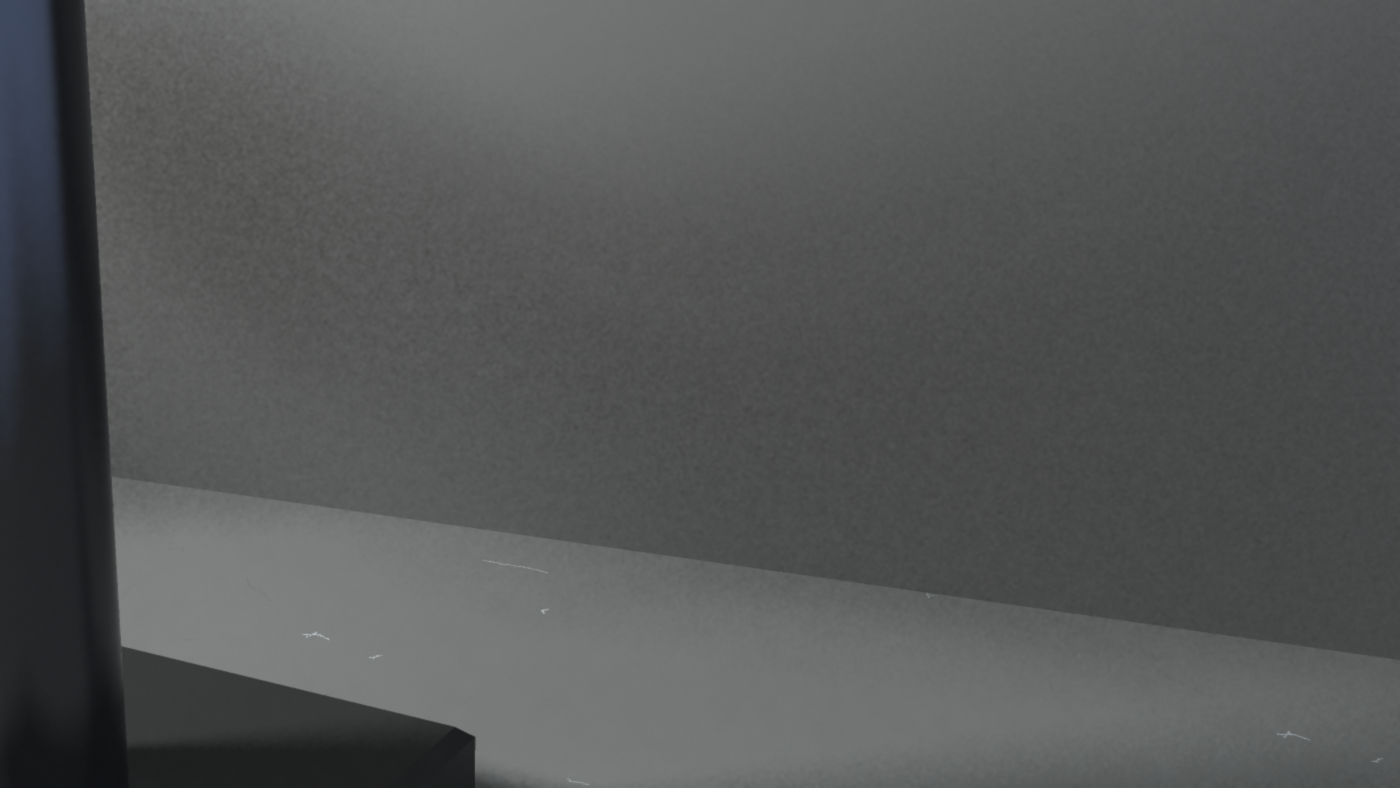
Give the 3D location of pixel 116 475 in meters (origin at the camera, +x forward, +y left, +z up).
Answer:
(0.372, 0.116, -0.016)

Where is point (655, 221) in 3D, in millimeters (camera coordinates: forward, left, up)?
(328, 8, 30)

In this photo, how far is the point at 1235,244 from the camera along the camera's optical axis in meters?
0.30

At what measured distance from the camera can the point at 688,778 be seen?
27.0 centimetres

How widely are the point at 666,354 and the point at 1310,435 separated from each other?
0.11 meters

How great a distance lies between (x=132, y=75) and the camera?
1.132 feet

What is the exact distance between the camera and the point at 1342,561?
0.32 m

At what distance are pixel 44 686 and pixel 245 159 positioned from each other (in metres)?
0.15

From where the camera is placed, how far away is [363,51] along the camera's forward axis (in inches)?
13.09

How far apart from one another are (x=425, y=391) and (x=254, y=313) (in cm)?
3.6

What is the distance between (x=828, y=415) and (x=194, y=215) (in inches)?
4.90

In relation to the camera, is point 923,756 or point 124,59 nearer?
point 923,756

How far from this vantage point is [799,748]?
280 mm

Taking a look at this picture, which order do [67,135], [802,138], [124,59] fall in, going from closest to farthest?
[67,135], [802,138], [124,59]

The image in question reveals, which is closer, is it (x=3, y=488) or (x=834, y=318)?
(x=3, y=488)

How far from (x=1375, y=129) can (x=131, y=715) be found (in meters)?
0.20

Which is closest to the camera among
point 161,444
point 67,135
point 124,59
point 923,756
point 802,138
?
point 67,135

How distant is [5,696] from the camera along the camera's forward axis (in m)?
0.21

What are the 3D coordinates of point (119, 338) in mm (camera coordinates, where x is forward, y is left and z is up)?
(362, 112, 11)

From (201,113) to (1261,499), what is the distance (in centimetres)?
20.0

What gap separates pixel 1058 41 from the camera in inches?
11.90

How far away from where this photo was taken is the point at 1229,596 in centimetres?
32.2
